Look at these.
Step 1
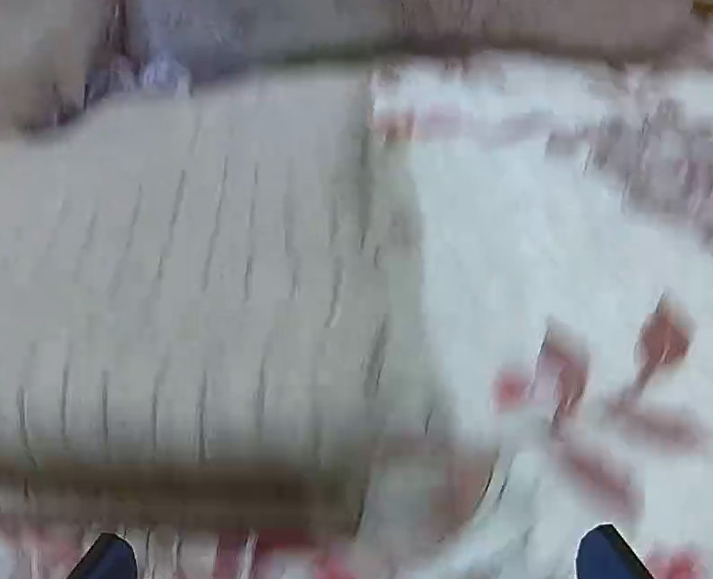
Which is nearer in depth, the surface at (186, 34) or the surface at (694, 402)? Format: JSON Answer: {"estimate": "surface at (694, 402)"}
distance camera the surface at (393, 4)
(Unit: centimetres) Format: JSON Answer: {"estimate_cm": 31.1}
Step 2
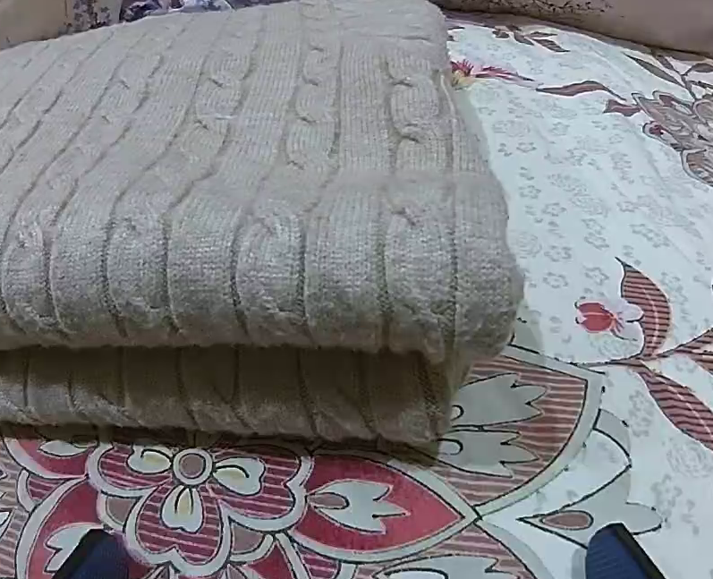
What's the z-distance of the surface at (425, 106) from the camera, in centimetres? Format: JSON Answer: {"estimate_cm": 12.9}
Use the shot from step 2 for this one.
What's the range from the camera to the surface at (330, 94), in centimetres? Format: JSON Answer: {"estimate_cm": 13.7}
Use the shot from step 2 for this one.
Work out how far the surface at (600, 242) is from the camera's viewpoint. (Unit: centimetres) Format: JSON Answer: {"estimate_cm": 17.2}
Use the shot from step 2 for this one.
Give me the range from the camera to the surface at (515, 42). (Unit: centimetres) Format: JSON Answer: {"estimate_cm": 29.6}
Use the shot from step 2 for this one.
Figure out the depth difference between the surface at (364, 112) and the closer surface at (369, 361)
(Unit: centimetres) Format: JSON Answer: {"estimate_cm": 2.1}
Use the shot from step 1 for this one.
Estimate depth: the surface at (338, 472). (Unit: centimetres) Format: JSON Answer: {"estimate_cm": 12.2}
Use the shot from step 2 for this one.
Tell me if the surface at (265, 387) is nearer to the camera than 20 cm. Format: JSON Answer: {"estimate": true}
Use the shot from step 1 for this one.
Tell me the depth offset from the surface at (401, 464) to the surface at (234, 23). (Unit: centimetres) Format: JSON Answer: {"estimate_cm": 16.9}
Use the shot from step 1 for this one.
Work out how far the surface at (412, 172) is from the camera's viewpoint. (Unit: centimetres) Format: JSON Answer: {"estimate_cm": 24.8}
